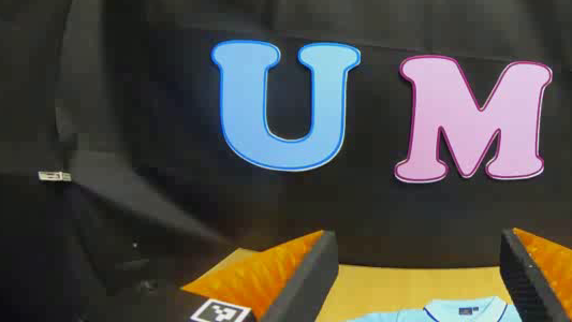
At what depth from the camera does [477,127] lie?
637mm

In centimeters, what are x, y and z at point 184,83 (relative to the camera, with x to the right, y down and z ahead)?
(-24.9, -18.5, 77.2)

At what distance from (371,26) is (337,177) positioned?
0.378m

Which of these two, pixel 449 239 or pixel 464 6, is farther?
pixel 449 239

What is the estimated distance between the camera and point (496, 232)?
70.5 centimetres

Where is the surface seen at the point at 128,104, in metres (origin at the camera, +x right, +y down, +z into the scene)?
(-0.432, -0.131, 0.843)

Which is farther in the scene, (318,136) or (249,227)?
(249,227)

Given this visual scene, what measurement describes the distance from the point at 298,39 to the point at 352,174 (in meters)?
0.346

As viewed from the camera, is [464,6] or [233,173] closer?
[464,6]

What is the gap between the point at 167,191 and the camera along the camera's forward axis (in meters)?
0.882

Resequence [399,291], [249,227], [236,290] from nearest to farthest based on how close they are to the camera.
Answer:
[236,290] < [399,291] < [249,227]

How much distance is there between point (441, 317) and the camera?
0.592 metres

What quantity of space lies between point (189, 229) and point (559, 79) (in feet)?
3.331

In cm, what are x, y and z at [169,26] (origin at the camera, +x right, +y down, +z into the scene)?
(-30.9, -33.1, 75.0)

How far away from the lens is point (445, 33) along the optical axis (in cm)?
60.6

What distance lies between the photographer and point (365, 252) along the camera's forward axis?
0.829 meters

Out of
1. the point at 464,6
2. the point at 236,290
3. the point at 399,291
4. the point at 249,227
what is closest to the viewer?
the point at 236,290

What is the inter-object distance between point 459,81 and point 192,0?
2.127 feet

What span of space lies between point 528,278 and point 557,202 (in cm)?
77.1

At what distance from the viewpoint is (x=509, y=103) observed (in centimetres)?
60.2

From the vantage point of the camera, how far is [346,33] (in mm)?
653

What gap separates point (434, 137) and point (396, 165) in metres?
0.106

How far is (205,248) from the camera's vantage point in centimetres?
92.0
